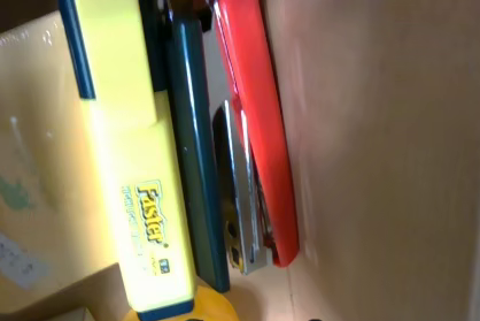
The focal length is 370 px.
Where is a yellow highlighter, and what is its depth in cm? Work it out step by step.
Location: (122, 84)
Edge pixels: (98, 162), (173, 145)
Size in pixels = sqrt((173 - 98)**2 + (162 - 145)**2) = 77 px
True size ~ 2.2 cm
Distance = focal length * true size / size in pixels = 370 * 2.2 / 77 = 10.6 cm
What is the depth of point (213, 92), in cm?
11.7
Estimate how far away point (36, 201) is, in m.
0.119
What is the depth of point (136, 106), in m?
0.103
